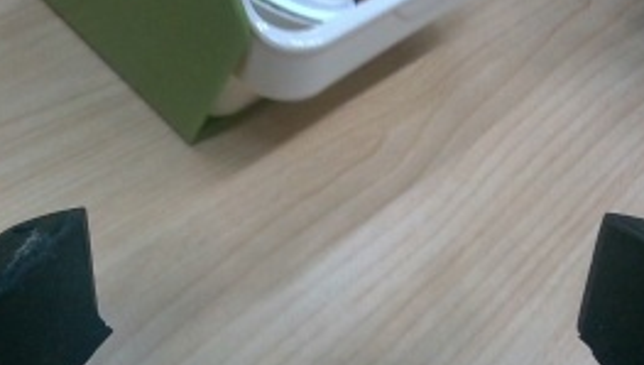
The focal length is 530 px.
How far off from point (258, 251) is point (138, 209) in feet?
0.138

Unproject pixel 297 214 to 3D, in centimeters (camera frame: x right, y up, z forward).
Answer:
(-0.8, -1.1, 17.9)

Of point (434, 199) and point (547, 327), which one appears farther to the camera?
point (434, 199)

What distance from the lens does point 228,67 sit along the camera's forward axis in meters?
0.140

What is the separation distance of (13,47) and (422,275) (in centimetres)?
18.0

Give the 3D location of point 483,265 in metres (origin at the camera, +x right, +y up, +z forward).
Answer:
(0.053, -0.028, 0.177)

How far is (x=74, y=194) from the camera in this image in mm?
171

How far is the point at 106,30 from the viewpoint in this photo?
7.44 inches

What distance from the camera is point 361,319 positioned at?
159mm

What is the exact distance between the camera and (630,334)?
3.10 inches

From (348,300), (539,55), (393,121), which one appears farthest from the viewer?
(539,55)

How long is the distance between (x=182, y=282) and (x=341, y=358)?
0.052 m

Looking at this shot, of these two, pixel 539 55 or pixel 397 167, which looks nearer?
pixel 397 167

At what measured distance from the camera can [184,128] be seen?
182mm

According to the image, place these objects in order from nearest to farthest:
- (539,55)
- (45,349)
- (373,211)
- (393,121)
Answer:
(45,349)
(373,211)
(393,121)
(539,55)

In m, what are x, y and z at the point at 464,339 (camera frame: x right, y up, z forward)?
(0.043, -0.047, 0.160)

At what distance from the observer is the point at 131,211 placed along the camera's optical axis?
170 mm

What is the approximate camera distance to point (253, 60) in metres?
0.137

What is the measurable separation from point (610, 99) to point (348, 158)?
12.5 cm

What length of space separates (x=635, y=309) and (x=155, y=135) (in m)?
0.158

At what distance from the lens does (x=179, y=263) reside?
0.529 ft

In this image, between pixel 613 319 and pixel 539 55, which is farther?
pixel 539 55

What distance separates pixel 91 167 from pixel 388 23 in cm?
10.8
